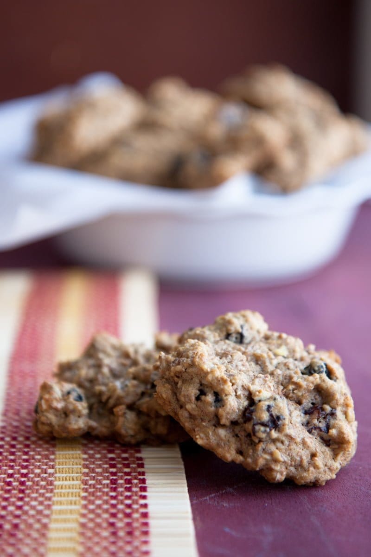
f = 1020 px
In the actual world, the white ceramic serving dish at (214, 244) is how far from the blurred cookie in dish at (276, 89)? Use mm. 121 millimetres
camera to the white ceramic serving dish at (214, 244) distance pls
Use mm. 561 millimetres
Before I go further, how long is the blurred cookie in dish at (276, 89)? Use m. 0.07 metres
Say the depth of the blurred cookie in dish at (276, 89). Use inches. 24 inches
